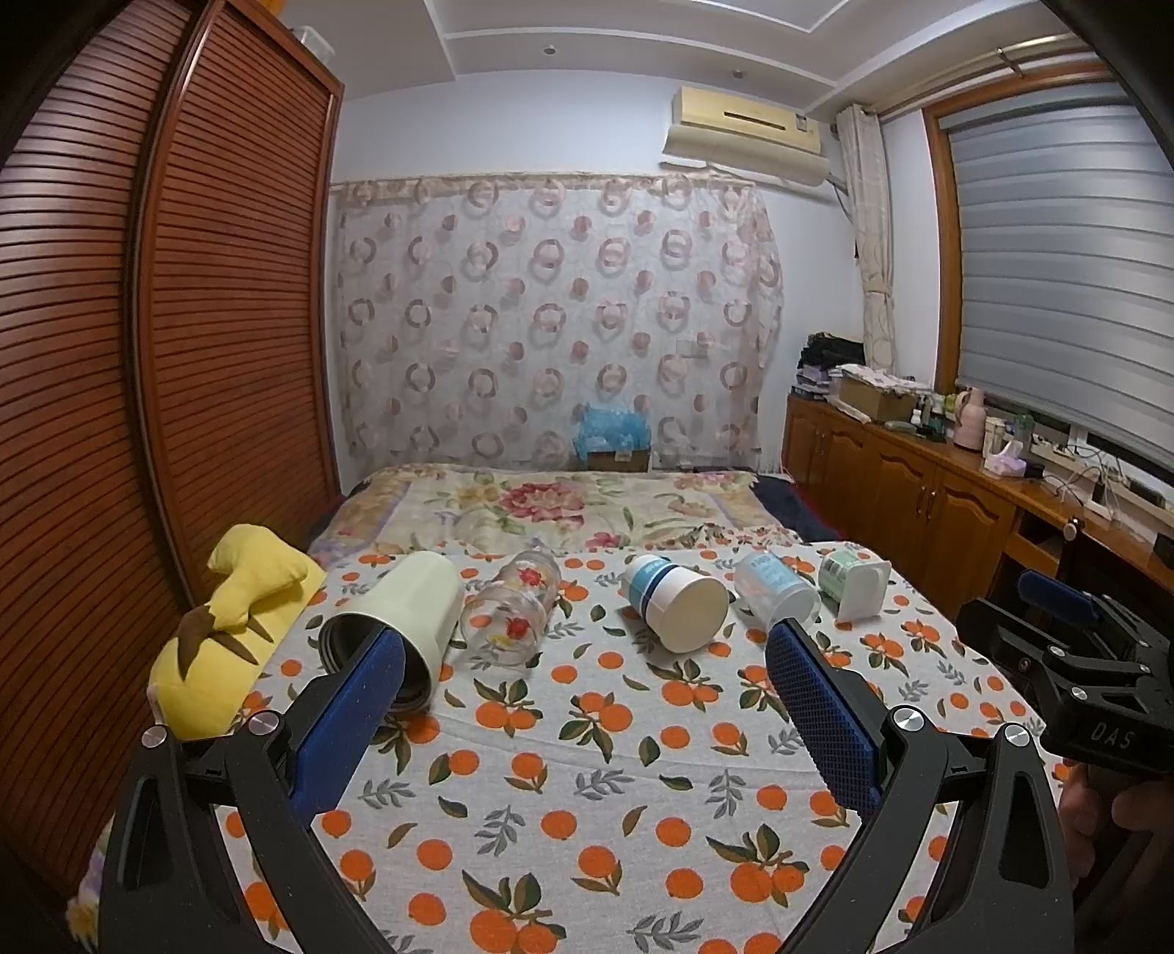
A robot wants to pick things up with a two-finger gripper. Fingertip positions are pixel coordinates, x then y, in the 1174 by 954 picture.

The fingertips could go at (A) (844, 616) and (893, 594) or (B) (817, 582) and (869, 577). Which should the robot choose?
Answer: B

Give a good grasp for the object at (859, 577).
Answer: [[817, 567], [887, 596]]

